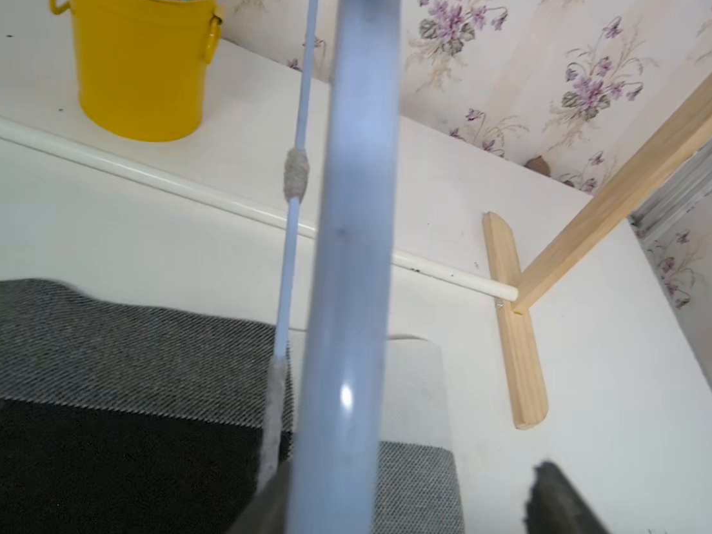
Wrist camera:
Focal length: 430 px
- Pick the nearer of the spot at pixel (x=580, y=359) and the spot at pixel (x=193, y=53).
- The nearer one is the spot at pixel (x=193, y=53).
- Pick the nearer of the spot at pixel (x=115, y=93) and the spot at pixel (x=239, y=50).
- The nearer one is the spot at pixel (x=115, y=93).
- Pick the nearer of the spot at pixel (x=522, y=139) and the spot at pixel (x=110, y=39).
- The nearer one is the spot at pixel (x=110, y=39).
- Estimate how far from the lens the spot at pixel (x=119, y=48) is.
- The spot at pixel (x=119, y=48) sits about 32.1 cm away.
